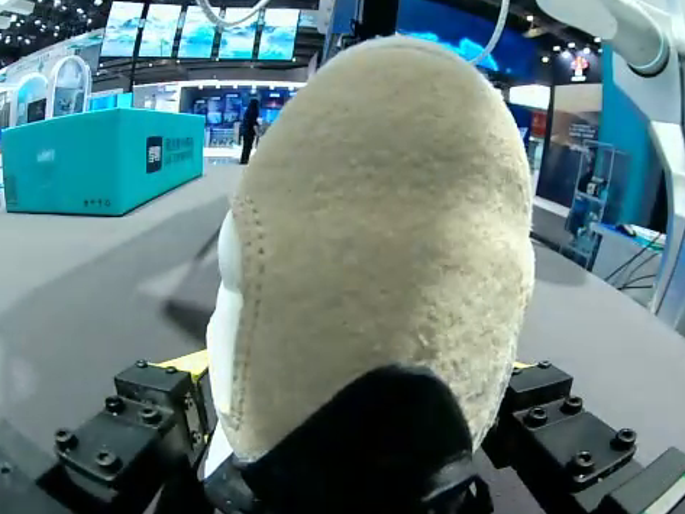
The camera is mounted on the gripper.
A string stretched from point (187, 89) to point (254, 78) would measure 127.2 cm.
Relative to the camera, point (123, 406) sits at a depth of 5.5 cm.
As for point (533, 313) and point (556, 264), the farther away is point (556, 264).
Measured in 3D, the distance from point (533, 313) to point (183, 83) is 605.7 cm.
